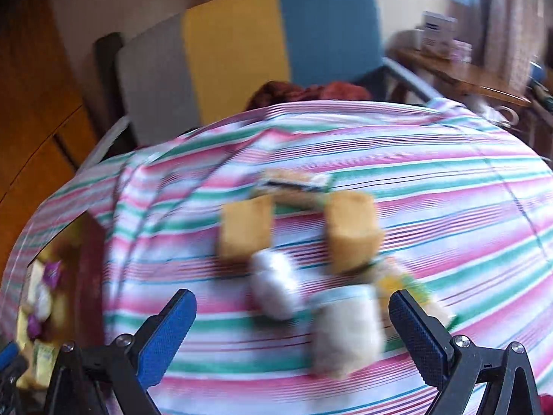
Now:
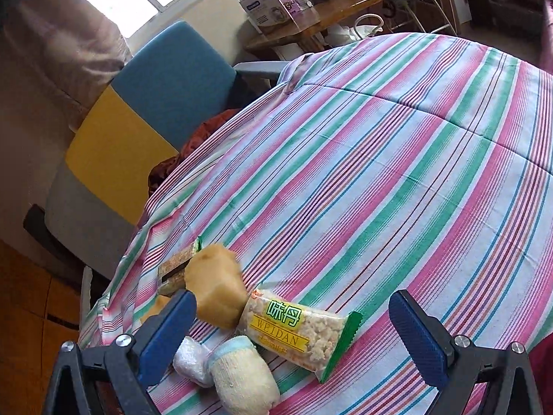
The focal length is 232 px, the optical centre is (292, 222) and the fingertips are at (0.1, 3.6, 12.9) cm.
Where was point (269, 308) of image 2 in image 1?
[404, 278]
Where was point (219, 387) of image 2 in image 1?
[336, 326]
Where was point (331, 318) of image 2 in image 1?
[445, 311]
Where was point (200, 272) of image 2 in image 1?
[348, 208]
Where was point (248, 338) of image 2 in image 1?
[375, 293]
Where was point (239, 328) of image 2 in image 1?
[359, 278]
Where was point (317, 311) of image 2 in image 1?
[437, 300]
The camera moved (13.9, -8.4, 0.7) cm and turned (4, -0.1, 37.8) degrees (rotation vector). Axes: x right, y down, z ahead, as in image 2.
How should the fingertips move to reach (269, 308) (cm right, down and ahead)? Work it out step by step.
Same point in image 1: (404, 278)
Lens distortion: too large to triangulate
Depth ~ 18.6 cm
Right of the camera ~ -1.9 cm
Down from the camera ~ 7.3 cm
From the fingertips = (right, down, depth) - fingertips = (-1.9, 7.3, 18.6) - (0.1, 3.6, 12.9) = (-2.0, 3.7, 5.7) cm
Is that point where the fingertips would close? no
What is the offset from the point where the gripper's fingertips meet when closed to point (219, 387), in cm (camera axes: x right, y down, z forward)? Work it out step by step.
Same point in image 1: (336, 326)
Lens distortion: too large to triangulate
Depth ~ 15.0 cm
Right of the camera ~ -6.1 cm
Down from the camera ~ 13.8 cm
From the fingertips = (right, down, depth) - fingertips = (-6.1, 13.8, 15.0) - (0.1, 3.6, 12.9) = (-6.2, 10.2, 2.1) cm
Is that point where the fingertips would close? no
